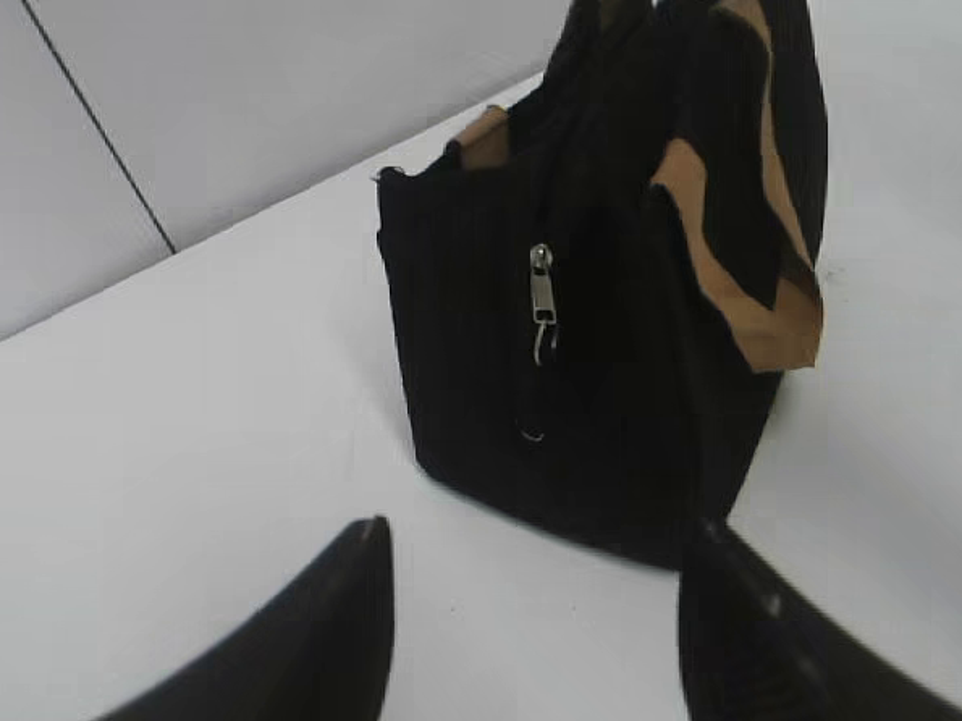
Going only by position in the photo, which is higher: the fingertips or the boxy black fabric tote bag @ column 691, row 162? the boxy black fabric tote bag @ column 691, row 162
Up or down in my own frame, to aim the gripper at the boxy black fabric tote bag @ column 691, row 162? up
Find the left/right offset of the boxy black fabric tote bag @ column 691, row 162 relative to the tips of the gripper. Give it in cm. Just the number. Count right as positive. 5.4
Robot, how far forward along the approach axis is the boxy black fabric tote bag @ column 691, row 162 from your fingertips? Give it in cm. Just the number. 17.5
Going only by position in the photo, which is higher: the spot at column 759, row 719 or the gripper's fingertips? the gripper's fingertips
